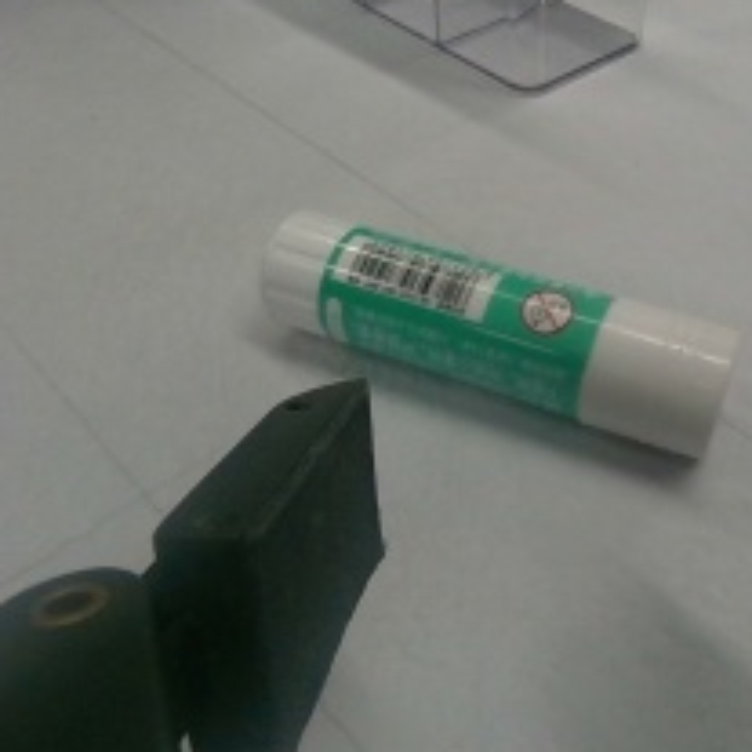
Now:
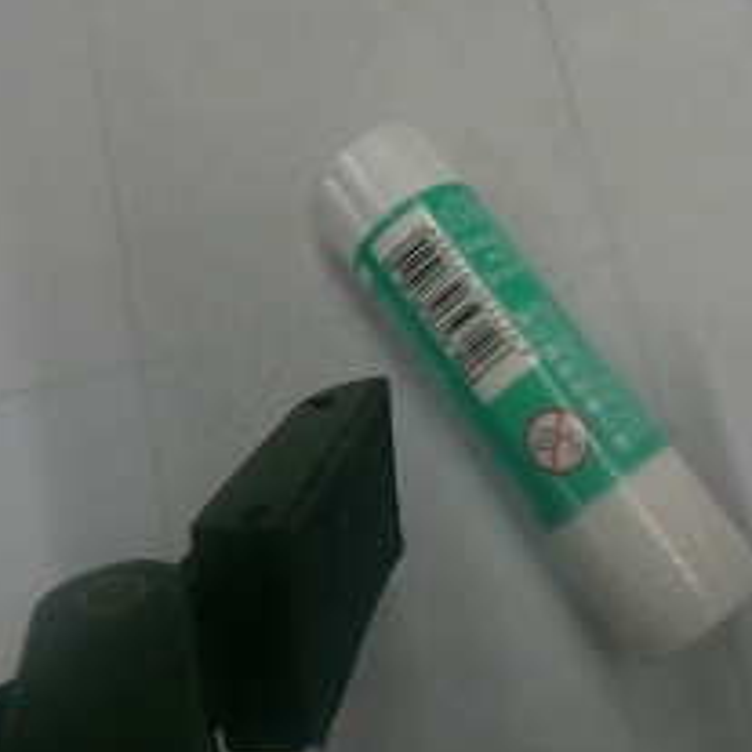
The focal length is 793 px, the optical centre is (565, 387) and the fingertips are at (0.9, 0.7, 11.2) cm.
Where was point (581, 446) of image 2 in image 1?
[566, 306]
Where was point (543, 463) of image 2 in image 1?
[544, 330]
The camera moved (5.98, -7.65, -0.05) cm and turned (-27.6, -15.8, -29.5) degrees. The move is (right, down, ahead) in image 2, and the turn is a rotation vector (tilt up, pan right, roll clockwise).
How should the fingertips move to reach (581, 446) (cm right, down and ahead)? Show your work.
In image 1: (566, 306)
Lens distortion: small
With the camera's turn undone = (566, 306) rotated by (27.6, 15.8, 29.5) degrees = (971, -55)
Shift in y = -55 - 446 = -501 px
Pixels from centre = -55 - 387 = -442 px
Depth = (focal length × move down - pixels from centre × move ahead) / shift = (793 × (-7.65) - (-442) × (-0.05)) / (-501) = (-6066.45 - 22.1) / (-501) = -6088.55 / (-501) = 12.2 cm
Right of the camera = (x - centre x) × depth / focal length = (581 - 565) × 12.2 / 793 = 0.2 cm
Down from the camera = (y - centre y) × depth / focal length = (446 - 387) × 12.2 / 793 = 0.9 cm
Offset = (right, down, depth) - fingertips = (0.2, 0.9, 12.2) - (0.9, 0.7, 11.2) = (-0.7, 0.2, 1.0) cm
Between the fingers? maybe
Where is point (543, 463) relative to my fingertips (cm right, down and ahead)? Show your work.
In image 1: (544, 330)
Lens distortion: small
With the camera's turn undone = (544, 330) rotated by (27.6, 15.8, 29.5) degrees = (928, -37)
Shift in y = -37 - 463 = -500 px
Pixels from centre = -37 - 387 = -424 px
Depth = (focal length × move down - pixels from centre × move ahead) / shift = (793 × (-7.65) - (-424) × (-0.05)) / (-500) = (-6066.45 - 21.2) / (-500) = -6087.65 / (-500) = 12.2 cm
Right of the camera = (x - centre x) × depth / focal length = (543 - 565) × 12.2 / 793 = -0.3 cm
Down from the camera = (y - centre y) × depth / focal length = (463 - 387) × 12.2 / 793 = 1.2 cm
Offset = (right, down, depth) - fingertips = (-0.3, 1.2, 12.2) - (0.9, 0.7, 11.2) = (-1.2, 0.5, 1.0) cm
Between the fingers? maybe
